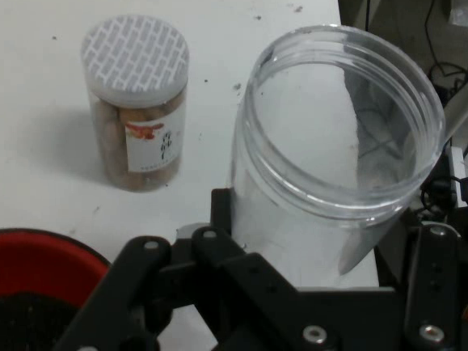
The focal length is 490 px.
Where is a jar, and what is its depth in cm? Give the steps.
Pixel: (135, 55)
Edges: (90, 103), (184, 103)
Size in pixels = 184 - 90 = 94 px
True size ≈ 5.8 cm
Distance = focal length · true size / size in pixels = 490 · 5.8 / 94 = 30.2 cm
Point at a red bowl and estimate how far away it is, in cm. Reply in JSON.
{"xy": [7, 261], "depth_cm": 29.1}
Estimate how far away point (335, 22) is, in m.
0.51
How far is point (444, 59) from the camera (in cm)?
129.3
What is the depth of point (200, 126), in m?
0.42
